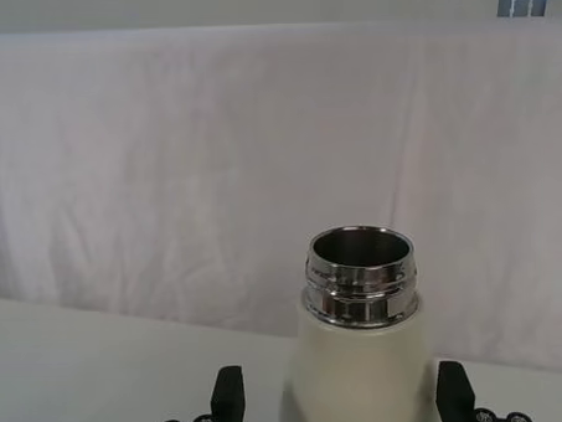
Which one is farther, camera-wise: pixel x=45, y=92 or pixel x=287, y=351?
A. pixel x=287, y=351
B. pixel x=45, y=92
B
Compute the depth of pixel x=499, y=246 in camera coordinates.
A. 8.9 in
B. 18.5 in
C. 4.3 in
B
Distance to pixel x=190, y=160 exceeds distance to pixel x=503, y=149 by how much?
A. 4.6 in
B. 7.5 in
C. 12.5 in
A
